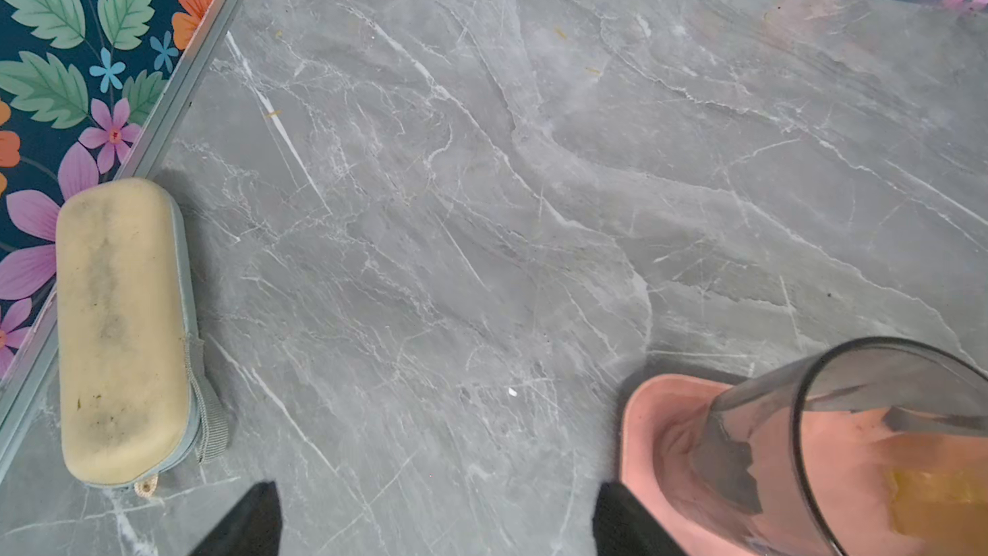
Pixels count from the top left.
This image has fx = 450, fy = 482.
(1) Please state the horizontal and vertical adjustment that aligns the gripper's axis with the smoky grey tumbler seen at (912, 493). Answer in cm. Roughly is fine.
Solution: 20 cm to the right; 8 cm down
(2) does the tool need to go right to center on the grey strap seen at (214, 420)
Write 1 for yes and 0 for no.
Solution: 0
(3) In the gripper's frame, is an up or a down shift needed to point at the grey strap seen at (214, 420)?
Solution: down
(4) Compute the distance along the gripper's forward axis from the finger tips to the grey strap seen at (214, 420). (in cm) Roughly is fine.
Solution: 14 cm
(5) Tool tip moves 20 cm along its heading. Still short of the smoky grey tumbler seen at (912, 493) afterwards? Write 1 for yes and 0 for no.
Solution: 0
